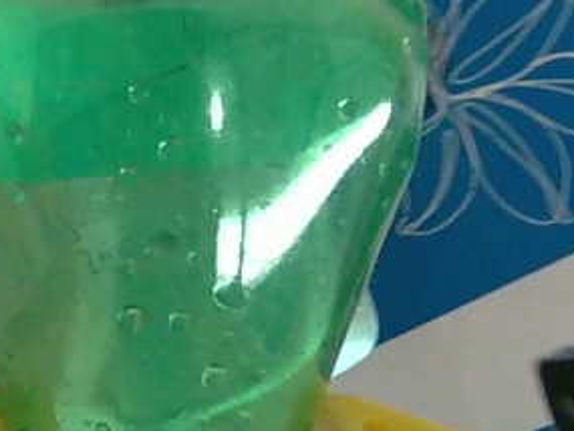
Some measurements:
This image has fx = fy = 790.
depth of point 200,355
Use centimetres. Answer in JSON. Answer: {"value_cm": 7.1}
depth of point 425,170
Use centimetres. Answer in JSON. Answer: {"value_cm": 68.8}
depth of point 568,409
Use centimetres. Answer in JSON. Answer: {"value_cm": 34.5}
